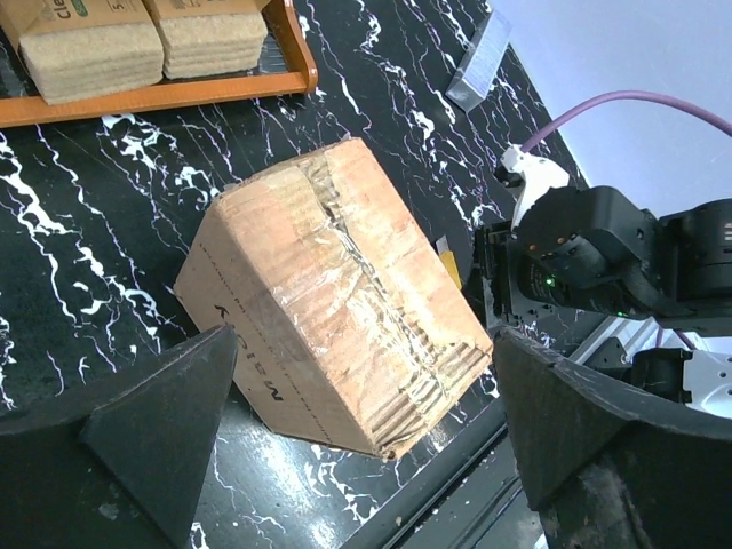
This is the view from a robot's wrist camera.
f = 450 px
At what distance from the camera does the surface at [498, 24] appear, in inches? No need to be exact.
About 26 in from the camera.
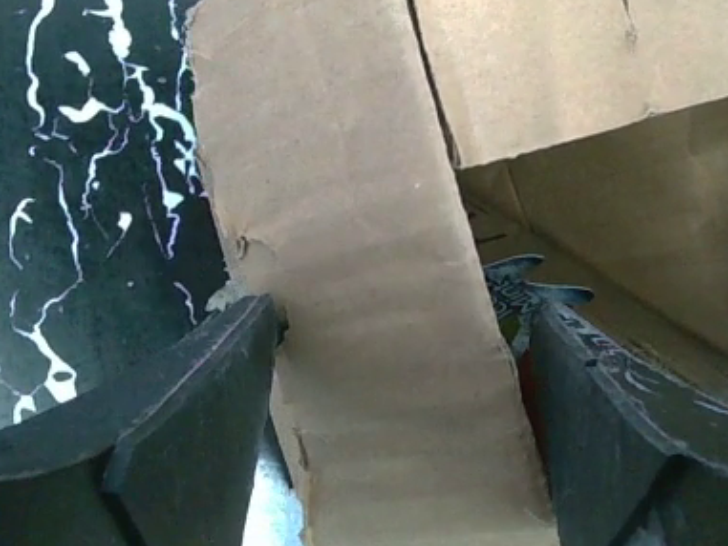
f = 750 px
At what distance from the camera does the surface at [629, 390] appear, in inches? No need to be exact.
About 4 in from the camera.
